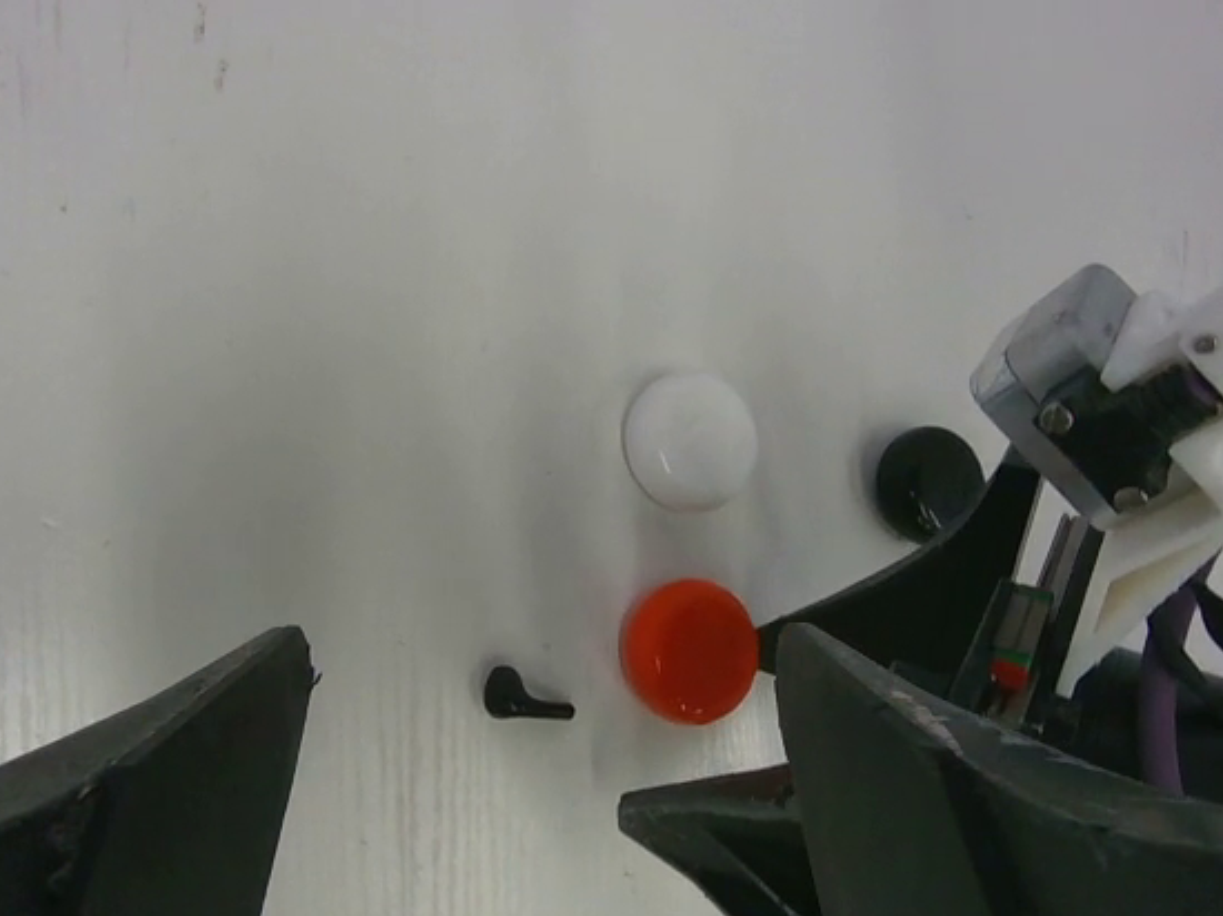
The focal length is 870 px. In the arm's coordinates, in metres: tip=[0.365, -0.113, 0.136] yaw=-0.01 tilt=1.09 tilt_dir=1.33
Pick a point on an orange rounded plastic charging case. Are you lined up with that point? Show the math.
Orange rounded plastic charging case: pixel (688, 634)
Going straight down, the gripper lands at: (376, 656)
Offset right in the image ≈ 0.100 m
Offset up in the image ≈ 0.007 m
Image right, in the arm's axes = (cos(yaw), sin(yaw)) = (cos(-0.01), sin(-0.01)) = (1.000, -0.010)
Image up, in the arm's axes = (-sin(yaw), cos(yaw)) = (0.010, 1.000)
Move = offset right · image right + offset up · image up = 0.100 · (1.000, -0.010) + 0.007 · (0.010, 1.000) = (0.100, 0.006) m
New position = tip + move = (0.365, -0.113) + (0.100, 0.006) = (0.465, -0.107) m
Distance to move = √(0.100² + 0.006²) = 0.100 m
Lined up (within 0.02 m)? 0.100 ≥ 0.02, so no
